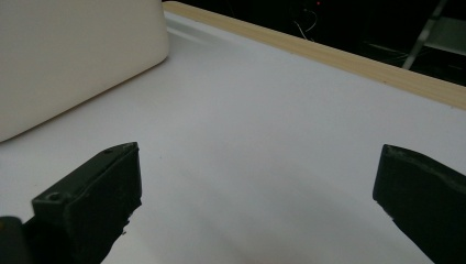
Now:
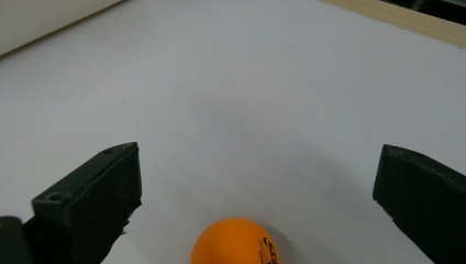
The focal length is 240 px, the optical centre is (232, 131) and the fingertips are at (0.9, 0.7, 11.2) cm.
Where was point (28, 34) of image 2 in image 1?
[80, 96]
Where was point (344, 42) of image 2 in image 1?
[349, 101]
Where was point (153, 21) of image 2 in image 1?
[183, 83]
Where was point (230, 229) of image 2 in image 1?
out of view
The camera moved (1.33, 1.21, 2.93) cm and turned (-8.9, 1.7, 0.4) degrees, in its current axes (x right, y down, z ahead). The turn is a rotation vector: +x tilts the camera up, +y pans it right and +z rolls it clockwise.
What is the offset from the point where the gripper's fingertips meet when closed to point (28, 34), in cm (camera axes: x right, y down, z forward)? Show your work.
Match in image 1: (80, 96)
Lens distortion: small
Corrected for the turn = (80, 96) rotated by (8.9, -1.7, -0.4) degrees = (64, 57)
Disparity in x = 64 - 28 = 36 px
Pixels from centre = 64 - 232 = -168 px
Depth = (focal length * move right - pixels from centre * move ahead) / disparity = (240 * 1.33 - (-168) * 2.93) / 36 = (319.2 - (-492.24)) / 36 = 811.44 / 36 = 22.5 cm
Right of the camera ≈ -19.4 cm
Down from the camera ≈ -9.2 cm
Offset = (right, down, depth) - fingertips = (-19.4, -9.2, 22.5) - (0.9, 0.7, 11.2) = (-20.3, -9.9, 11.3) cm
Between the fingers? no
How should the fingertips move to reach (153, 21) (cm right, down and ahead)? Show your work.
Match in image 1: (183, 83)
Lens distortion: small
Corrected for the turn = (183, 83) rotated by (8.9, -1.7, -0.4) degrees = (173, 43)
Disparity in y = 43 - 21 = 22 px
Pixels from centre = 43 - 131 = -88 px
Depth = (focal length * move down - pixels from centre * move ahead) / disparity = (240 * 1.21 - (-88) * 2.93) / 22 = (290.4 - (-257.84)) / 22 = 548.24 / 22 = 24.9 cm
Right of the camera ≈ -8.3 cm
Down from the camera ≈ -11.6 cm
Offset = (right, down, depth) - fingertips = (-8.3, -11.6, 24.9) - (0.9, 0.7, 11.2) = (-9.2, -12.3, 13.7) cm
Between the fingers? no
